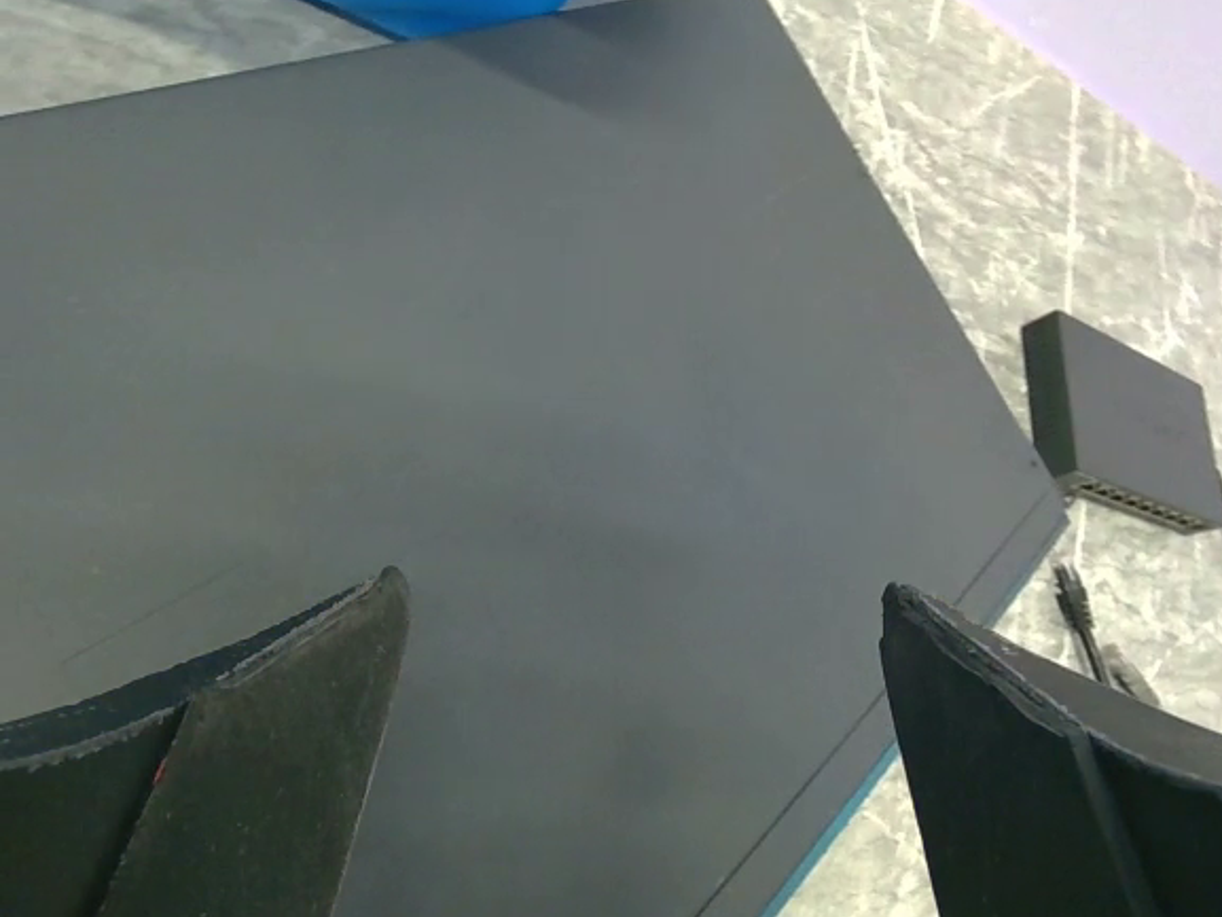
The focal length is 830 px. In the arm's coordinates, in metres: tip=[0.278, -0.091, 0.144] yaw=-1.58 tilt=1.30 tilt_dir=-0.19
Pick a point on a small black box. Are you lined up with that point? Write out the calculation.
Small black box: pixel (1117, 420)
Where the gripper would land if lowered vertically: (467, 663)
Gap right in the picture: about 0.369 m
Gap up in the picture: about 0.179 m
Picture right, in the arm's axes = (cos(yaw), sin(yaw)) = (cos(-1.58), sin(-1.58)) = (-0.009, -1.000)
Picture up, in the arm's axes = (-sin(yaw), cos(yaw)) = (1.000, -0.009)
Move = gap right * picture right + gap up * picture up = 0.369 * (-0.009, -1.000) + 0.179 * (1.000, -0.009) = (0.176, -0.371) m
Target = tip + move = (0.278, -0.091) + (0.176, -0.371) = (0.454, -0.462) m
Distance to move = sqrt(0.176^2 + (-0.371)^2) = 0.411 m
Lined up (within 0.02 m)? 0.411 >= 0.02, so no
